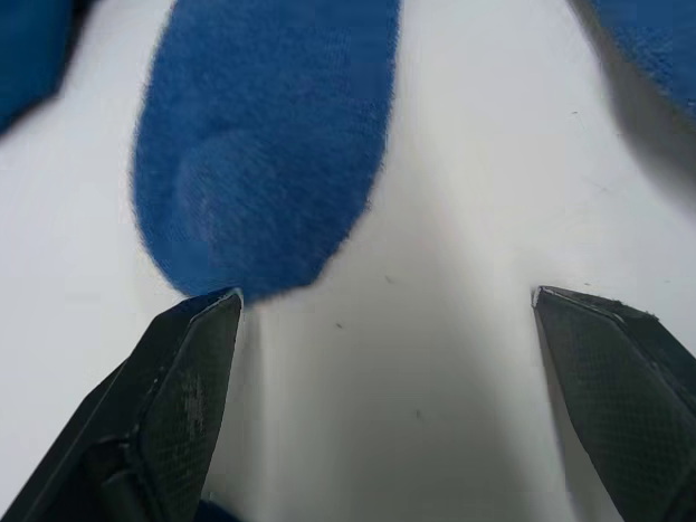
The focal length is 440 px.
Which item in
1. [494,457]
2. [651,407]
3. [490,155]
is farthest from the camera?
[490,155]

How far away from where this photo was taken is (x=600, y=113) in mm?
114

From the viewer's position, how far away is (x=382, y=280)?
0.379ft

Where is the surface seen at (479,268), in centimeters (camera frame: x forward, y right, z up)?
(11.0, 3.3, -0.2)

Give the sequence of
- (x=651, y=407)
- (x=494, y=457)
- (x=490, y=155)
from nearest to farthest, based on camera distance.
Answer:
(x=651, y=407) < (x=494, y=457) < (x=490, y=155)

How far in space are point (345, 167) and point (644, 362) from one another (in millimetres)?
83

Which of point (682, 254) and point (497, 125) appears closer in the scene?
point (682, 254)

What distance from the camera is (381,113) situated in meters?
0.125

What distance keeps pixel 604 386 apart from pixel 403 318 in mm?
48

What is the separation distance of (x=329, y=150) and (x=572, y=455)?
93mm

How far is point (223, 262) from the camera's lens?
11.6 cm

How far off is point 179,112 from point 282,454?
99 mm

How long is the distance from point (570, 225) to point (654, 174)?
0.076ft

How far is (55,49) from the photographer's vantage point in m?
0.178

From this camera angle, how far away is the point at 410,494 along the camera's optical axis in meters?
0.097

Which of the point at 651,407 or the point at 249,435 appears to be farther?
the point at 249,435

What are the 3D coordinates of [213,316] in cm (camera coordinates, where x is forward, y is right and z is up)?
(8.4, -2.6, -1.1)

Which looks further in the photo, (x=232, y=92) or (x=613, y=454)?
(x=232, y=92)

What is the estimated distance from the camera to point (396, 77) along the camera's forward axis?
130 millimetres

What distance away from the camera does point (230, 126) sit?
0.121 meters

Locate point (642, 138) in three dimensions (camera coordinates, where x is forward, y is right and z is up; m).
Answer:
(0.108, 0.074, 0.031)

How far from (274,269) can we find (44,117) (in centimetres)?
14.4

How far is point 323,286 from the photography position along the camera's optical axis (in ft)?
0.388
